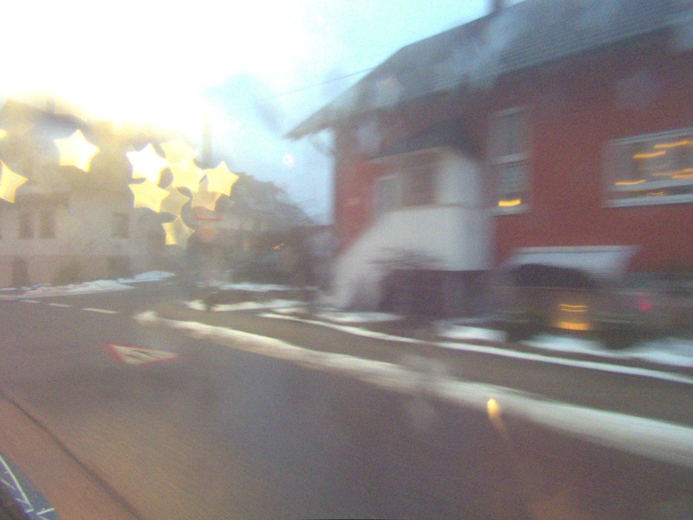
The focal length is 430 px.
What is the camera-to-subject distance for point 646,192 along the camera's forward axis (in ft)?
25.5

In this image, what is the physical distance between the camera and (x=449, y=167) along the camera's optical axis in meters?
8.77

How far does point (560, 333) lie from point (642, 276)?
8.51 ft

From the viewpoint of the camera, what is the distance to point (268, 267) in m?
12.6

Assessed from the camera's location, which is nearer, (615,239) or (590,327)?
(590,327)

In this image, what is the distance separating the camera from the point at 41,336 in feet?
29.2

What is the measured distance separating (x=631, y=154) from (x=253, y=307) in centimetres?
937

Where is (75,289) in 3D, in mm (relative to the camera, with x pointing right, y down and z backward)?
(-11734, 1225, -18924)

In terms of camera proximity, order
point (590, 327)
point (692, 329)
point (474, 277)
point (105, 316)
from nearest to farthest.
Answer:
point (692, 329) → point (590, 327) → point (474, 277) → point (105, 316)

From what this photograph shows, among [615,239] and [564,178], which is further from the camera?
[564,178]

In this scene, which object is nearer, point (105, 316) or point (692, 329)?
point (692, 329)

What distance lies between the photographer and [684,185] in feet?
24.2

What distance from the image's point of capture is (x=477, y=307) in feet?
32.3

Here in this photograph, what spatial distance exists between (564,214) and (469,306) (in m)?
2.80

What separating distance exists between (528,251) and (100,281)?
18.2 m

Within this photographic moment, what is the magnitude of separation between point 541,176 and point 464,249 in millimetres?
2298

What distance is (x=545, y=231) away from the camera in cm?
886

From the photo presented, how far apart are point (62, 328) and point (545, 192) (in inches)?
437

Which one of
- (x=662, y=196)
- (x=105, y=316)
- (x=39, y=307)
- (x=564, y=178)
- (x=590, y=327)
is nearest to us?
(x=590, y=327)

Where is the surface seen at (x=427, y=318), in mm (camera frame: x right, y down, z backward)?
(1649, 1154, -8707)

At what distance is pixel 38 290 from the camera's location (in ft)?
66.1

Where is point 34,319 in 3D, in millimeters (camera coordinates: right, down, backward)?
(-8401, 1546, -11796)

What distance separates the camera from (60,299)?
1700 centimetres
